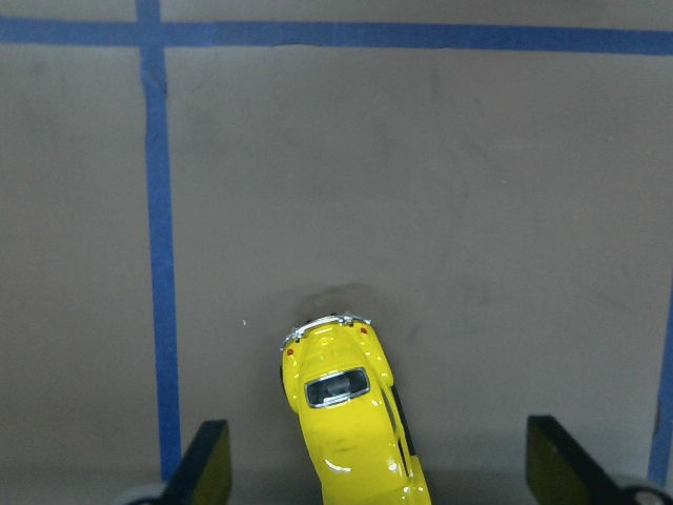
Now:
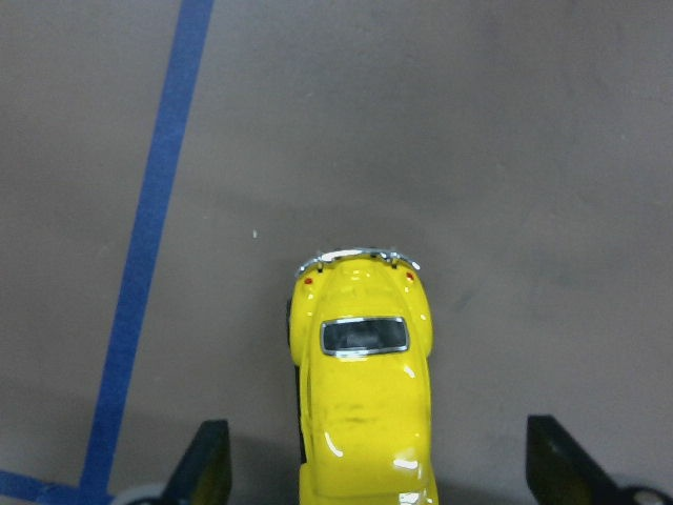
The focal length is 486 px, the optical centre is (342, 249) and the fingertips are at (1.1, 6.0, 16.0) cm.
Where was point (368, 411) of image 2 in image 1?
[350, 441]
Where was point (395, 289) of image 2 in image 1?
[354, 344]
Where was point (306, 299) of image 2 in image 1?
[291, 366]
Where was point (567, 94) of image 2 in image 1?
[451, 161]
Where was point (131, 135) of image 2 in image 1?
[135, 274]
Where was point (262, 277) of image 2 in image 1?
[258, 353]
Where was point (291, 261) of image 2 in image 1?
[277, 337]
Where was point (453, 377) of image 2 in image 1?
[421, 391]
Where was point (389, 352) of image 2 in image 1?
[356, 396]
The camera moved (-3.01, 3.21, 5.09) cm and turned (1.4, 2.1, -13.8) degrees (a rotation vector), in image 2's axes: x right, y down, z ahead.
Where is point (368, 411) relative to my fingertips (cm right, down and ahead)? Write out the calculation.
Match in image 1: (350, 441)
Lens distortion: small
With the camera's turn undone = (350, 441) rotated by (-1.4, -2.1, 13.8) degrees = (284, 449)
Disparity in x = 284 - 368 = -84 px
Pixels from centre = 284 - 342 = -58 px
Depth = (focal length * move right - pixels from centre * move ahead) / disparity = (486 * (-3.01) - (-58) * 5.09) / (-84) = (-1462.86 - (-295.22)) / (-84) = -1167.64 / (-84) = 13.9 cm
Right of the camera = (x - centre x) * depth / focal length = (368 - 342) * 13.9 / 486 = 0.7 cm
Down from the camera = (y - centre y) * depth / focal length = (411 - 249) * 13.9 / 486 = 4.6 cm
From the fingertips = (right, down, depth) - fingertips = (0.7, 4.6, 13.9) - (1.1, 6.0, 16.0) = (-0.4, -1.4, -2.1) cm
Would the fingertips close on that exact spot? maybe
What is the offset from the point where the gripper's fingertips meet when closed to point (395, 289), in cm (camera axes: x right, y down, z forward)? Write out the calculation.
Match in image 1: (354, 344)
Lens distortion: small
With the camera's turn undone = (354, 344) rotated by (-1.4, -2.1, 13.8) degrees = (312, 354)
Disparity in x = 312 - 395 = -83 px
Pixels from centre = 312 - 342 = -30 px
Depth = (focal length * move right - pixels from centre * move ahead) / disparity = (486 * (-3.01) - (-30) * 5.09) / (-83) = (-1462.86 - (-152.7)) / (-83) = -1310.16 / (-83) = 15.8 cm
Right of the camera = (x - centre x) * depth / focal length = (395 - 342) * 15.8 / 486 = 1.7 cm
Down from the camera = (y - centre y) * depth / focal length = (289 - 249) * 15.8 / 486 = 1.3 cm
From the fingertips = (right, down, depth) - fingertips = (1.7, 1.3, 15.8) - (1.1, 6.0, 16.0) = (0.6, -4.7, -0.2) cm
Would the fingertips close on that exact spot? no
